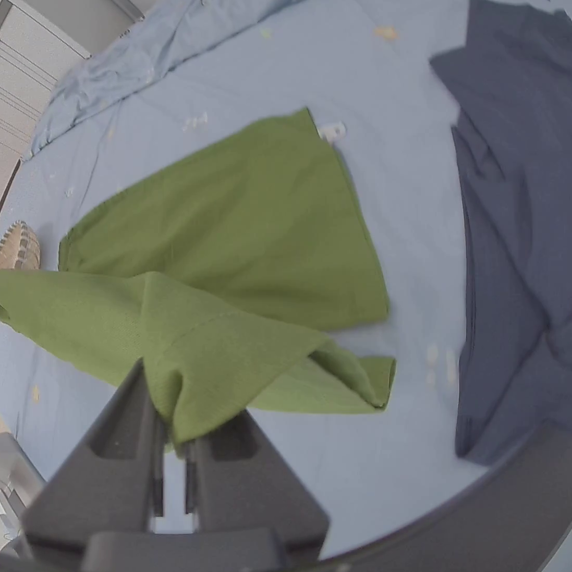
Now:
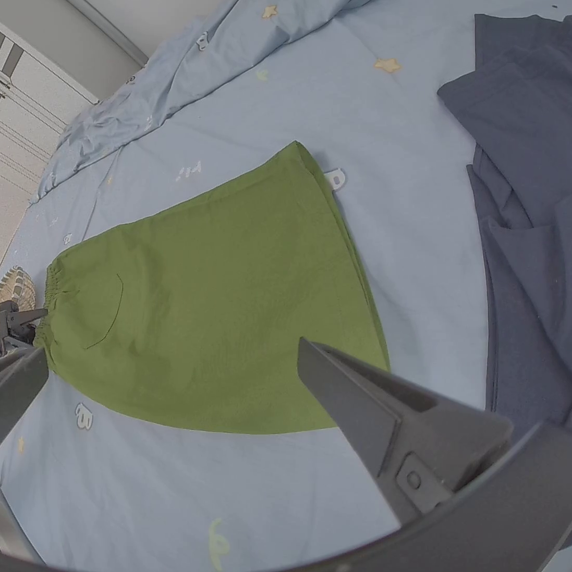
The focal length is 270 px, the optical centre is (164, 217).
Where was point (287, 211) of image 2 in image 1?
[293, 157]
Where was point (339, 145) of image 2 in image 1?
[339, 101]
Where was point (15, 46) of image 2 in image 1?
[4, 1]
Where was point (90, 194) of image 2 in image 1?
[91, 147]
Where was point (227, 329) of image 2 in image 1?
[242, 259]
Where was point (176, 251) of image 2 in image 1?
[188, 194]
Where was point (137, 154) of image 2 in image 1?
[139, 107]
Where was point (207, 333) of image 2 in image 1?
[223, 264]
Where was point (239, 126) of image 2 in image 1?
[244, 80]
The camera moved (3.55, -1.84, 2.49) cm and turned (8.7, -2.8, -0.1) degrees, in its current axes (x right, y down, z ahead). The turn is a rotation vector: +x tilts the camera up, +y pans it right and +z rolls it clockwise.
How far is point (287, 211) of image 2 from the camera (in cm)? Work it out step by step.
Match in image 1: (293, 157)
Lens distortion: too large to triangulate
Estimated depth ≈ 25.8 cm
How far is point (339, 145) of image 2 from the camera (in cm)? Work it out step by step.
Match in image 1: (339, 101)
Lens distortion: too large to triangulate
Estimated depth ≈ 26.1 cm
